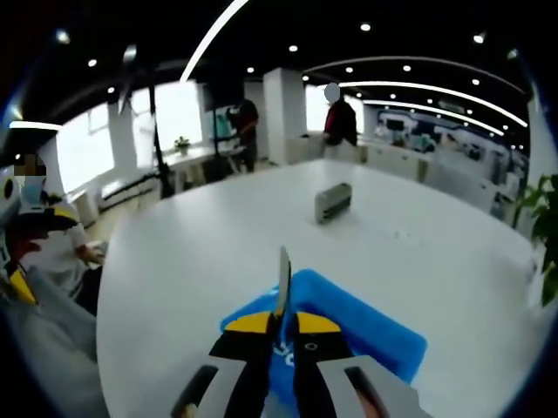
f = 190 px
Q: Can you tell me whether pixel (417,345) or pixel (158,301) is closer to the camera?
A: Pixel (417,345)
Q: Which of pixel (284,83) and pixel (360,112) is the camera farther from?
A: Pixel (360,112)
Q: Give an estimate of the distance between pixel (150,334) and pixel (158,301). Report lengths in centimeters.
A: 6.2 centimetres
